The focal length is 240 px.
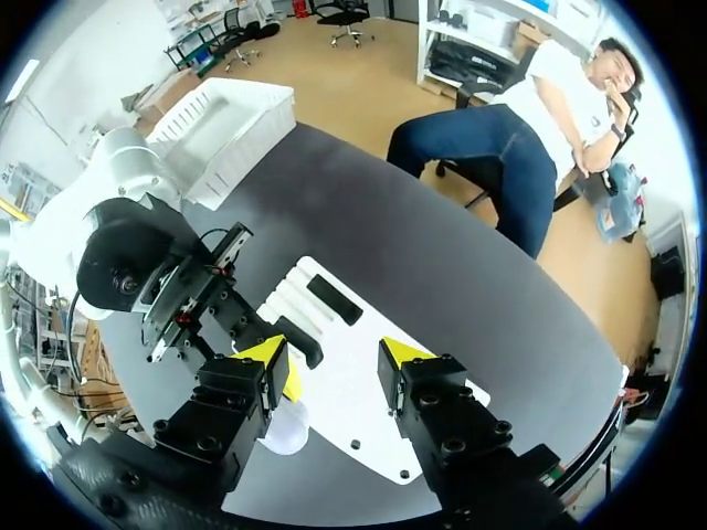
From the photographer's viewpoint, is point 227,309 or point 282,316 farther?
point 282,316

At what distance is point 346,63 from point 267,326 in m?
2.315

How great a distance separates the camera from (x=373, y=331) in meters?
0.248

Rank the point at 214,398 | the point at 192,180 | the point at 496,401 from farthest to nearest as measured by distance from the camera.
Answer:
the point at 192,180 → the point at 496,401 → the point at 214,398

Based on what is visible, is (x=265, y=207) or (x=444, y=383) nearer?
(x=444, y=383)

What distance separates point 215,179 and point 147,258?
242 millimetres

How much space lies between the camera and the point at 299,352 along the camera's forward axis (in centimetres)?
25.2

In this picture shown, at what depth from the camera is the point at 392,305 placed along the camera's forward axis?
0.261 metres

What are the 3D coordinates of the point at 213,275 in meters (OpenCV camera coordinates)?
(-0.077, 0.011, 0.127)

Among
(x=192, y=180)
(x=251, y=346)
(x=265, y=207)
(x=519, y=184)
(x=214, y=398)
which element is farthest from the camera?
(x=519, y=184)

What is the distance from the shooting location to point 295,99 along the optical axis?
1.485 m

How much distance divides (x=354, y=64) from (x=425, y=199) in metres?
2.075

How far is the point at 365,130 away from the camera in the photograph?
50.65 inches

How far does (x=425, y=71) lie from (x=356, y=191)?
171.7cm

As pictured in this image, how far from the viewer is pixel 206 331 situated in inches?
11.14

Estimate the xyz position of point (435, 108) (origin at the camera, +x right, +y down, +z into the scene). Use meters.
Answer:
(0.657, -1.027, 1.282)

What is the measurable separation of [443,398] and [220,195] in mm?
381

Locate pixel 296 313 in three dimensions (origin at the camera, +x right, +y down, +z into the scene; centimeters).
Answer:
(-5.2, 6.6, 26.7)

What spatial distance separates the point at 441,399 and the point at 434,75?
192.2 centimetres

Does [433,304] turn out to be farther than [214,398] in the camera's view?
Yes

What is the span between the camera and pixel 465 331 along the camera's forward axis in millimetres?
237

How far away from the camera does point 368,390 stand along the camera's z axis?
229 millimetres

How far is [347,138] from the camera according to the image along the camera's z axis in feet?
4.202
